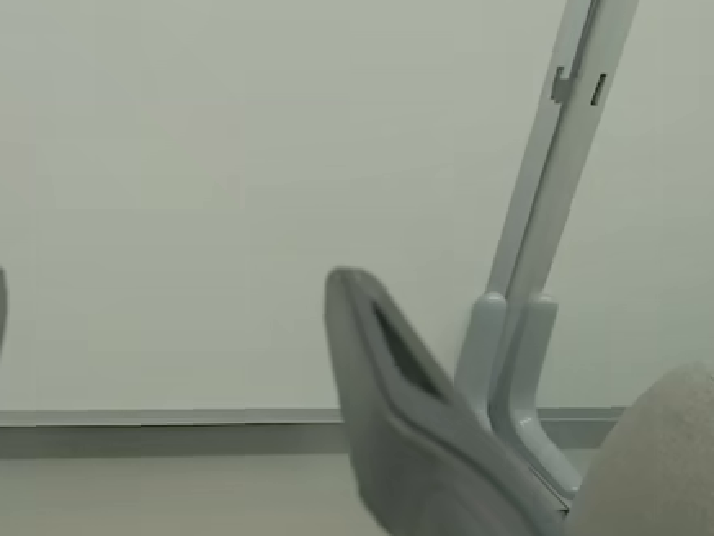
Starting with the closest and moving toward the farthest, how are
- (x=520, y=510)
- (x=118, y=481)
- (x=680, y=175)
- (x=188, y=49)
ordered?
(x=520, y=510), (x=188, y=49), (x=118, y=481), (x=680, y=175)

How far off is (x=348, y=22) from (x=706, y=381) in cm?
42.8

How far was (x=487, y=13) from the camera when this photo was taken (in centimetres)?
84.1

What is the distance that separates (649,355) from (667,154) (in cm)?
26.8

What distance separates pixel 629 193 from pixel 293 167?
1.323 feet

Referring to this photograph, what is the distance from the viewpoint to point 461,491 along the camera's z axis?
0.265 feet

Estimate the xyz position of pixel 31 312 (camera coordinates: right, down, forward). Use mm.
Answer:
(-328, 47, 775)

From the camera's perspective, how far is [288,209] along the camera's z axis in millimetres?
844

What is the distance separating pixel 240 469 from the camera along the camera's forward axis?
0.948 metres

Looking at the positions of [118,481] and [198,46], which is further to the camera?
[118,481]

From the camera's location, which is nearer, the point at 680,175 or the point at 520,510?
the point at 520,510

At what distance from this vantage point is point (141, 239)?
0.792 m

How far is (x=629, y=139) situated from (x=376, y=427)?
941 millimetres

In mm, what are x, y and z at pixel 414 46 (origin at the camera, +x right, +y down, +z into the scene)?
(54, -219, 824)

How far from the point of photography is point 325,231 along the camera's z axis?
873mm

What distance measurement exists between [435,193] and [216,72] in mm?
280

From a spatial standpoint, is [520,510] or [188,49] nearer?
[520,510]

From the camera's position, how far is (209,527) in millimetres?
848

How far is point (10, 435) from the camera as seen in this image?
0.894 m

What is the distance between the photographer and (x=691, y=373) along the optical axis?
702 mm

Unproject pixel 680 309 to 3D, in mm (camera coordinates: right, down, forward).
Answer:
(385, 50, 1110)

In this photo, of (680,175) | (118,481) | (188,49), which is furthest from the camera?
(680,175)

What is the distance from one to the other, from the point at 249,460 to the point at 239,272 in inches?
10.07
